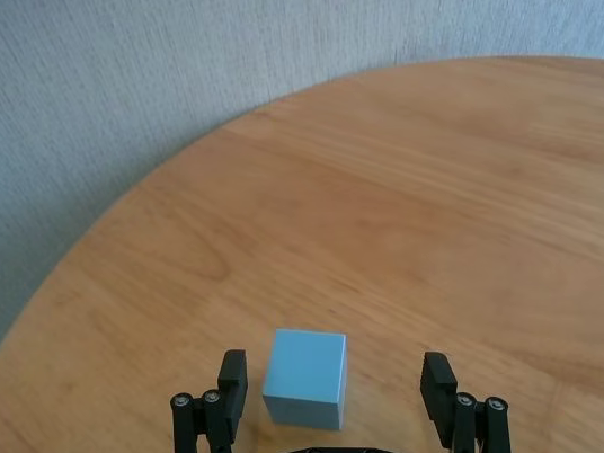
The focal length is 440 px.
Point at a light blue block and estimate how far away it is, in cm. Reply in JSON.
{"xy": [303, 391], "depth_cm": 16.9}
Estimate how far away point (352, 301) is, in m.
0.23
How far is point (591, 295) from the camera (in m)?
0.22
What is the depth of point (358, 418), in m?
0.19
